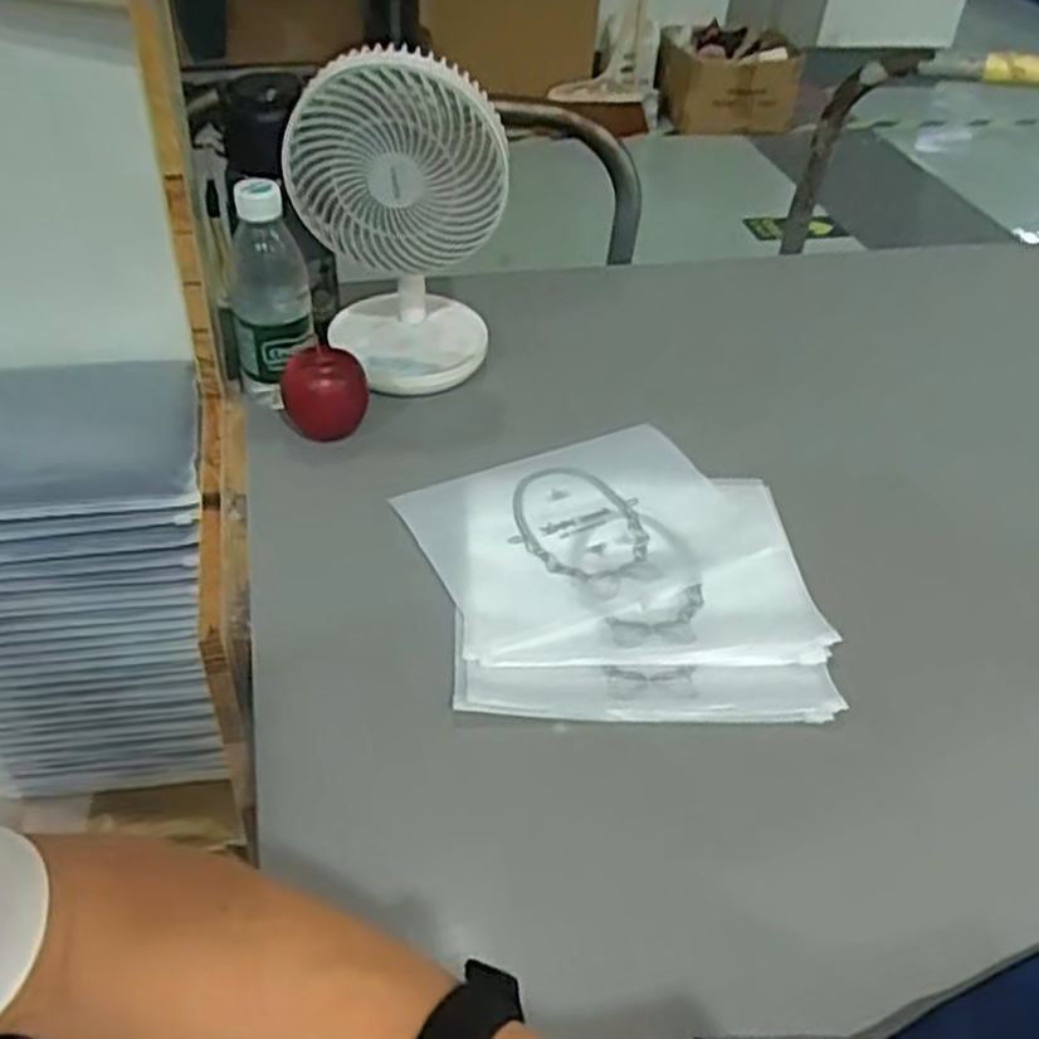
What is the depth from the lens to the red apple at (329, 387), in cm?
74.6
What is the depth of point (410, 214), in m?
0.706
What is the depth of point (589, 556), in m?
0.662
